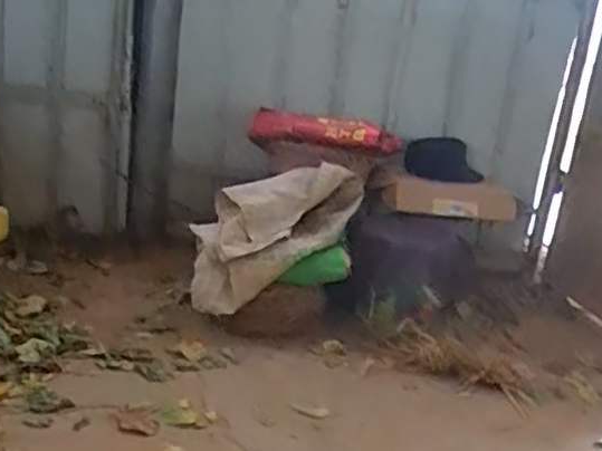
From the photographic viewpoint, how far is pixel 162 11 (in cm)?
183.3

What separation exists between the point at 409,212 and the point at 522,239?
21.33 inches

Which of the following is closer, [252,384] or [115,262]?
[252,384]

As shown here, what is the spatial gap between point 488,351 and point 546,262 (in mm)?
773

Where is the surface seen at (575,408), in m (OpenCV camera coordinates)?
(0.630, 0.419, 1.759)

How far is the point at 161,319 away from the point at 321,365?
0.43 m

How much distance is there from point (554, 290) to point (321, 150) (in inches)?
31.13

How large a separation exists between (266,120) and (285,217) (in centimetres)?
31.6

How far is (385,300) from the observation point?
1860 millimetres

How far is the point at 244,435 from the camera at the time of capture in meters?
1.43

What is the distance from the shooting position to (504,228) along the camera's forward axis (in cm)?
236.8

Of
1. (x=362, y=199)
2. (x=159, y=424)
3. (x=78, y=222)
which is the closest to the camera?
(x=159, y=424)

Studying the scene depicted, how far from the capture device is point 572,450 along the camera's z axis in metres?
1.63

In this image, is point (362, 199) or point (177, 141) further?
point (177, 141)

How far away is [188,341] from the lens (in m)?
1.84

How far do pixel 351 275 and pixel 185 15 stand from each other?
2.527 feet

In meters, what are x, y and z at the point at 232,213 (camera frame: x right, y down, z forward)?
(-0.173, -0.030, 1.906)

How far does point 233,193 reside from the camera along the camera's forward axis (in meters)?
1.91

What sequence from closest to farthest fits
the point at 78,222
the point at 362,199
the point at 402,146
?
the point at 362,199 < the point at 402,146 < the point at 78,222

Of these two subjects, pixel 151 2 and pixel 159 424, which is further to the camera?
pixel 151 2

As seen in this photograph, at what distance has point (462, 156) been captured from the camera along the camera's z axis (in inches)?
88.41

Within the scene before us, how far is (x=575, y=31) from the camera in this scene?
2248 mm

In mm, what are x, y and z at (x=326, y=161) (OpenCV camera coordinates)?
(68, -170, 1993)
